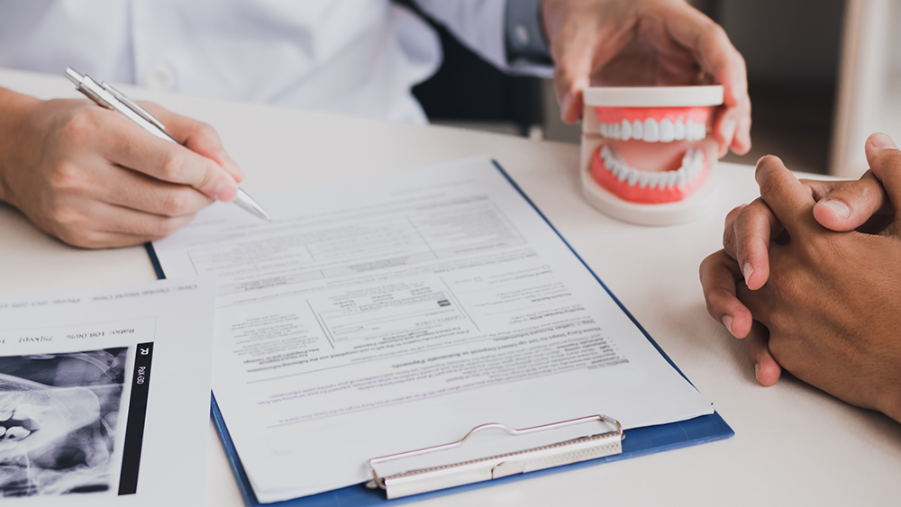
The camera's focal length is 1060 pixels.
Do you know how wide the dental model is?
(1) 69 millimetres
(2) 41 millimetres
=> 1
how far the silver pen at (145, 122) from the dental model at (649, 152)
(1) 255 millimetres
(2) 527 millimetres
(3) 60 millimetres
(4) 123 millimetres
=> 1
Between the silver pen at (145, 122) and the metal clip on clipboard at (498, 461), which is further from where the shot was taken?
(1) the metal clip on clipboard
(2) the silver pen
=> 2
